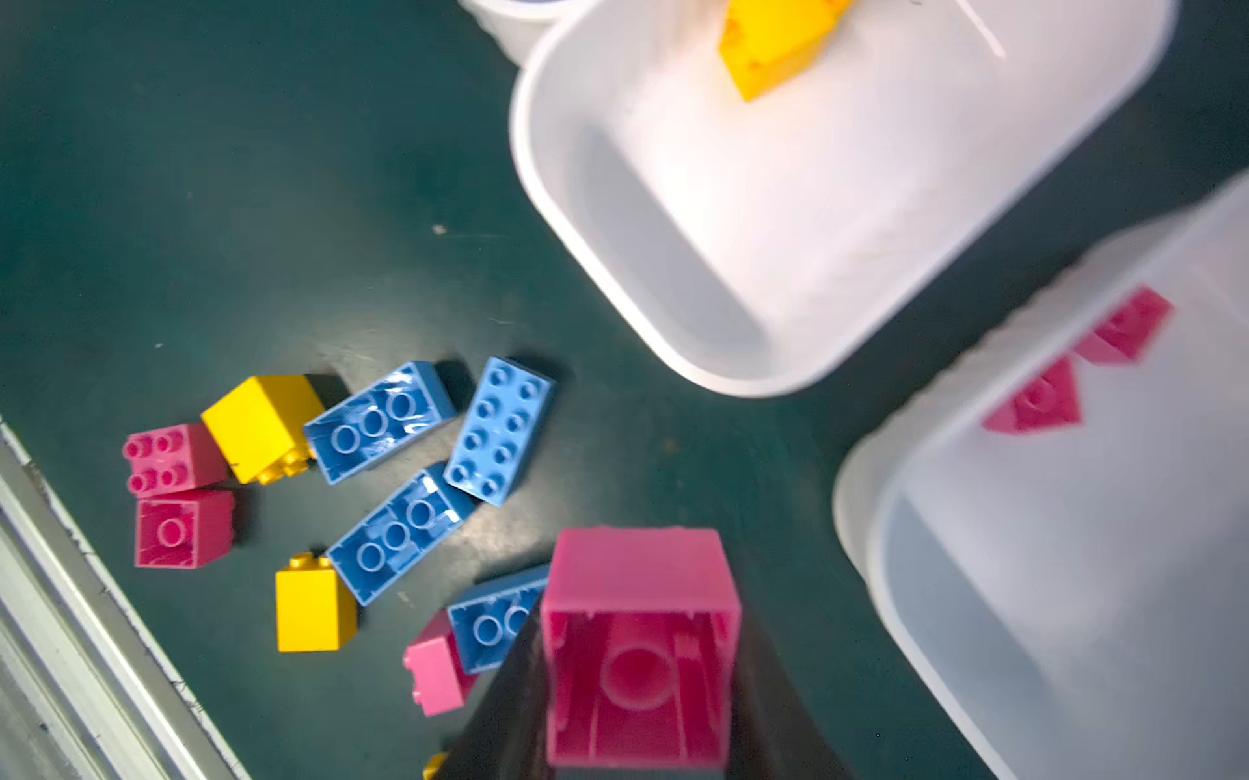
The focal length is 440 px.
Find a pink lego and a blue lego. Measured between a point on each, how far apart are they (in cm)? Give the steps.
Pink lego: pixel (184, 534), depth ≈ 22.2 cm
Blue lego: pixel (388, 415), depth ≈ 22.0 cm
Offset in the image plane ≈ 11.9 cm
Depth offset = 22.2 − 22.0 = 0.2 cm
Distance = √(offset in the image plane² + depth offset²) = √(11.9² + 0.2²) = 11.9 cm
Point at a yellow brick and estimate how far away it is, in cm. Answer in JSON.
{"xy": [257, 418], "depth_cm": 21.3}
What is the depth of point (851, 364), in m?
0.232
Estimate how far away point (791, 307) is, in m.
0.227
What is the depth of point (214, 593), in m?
0.245
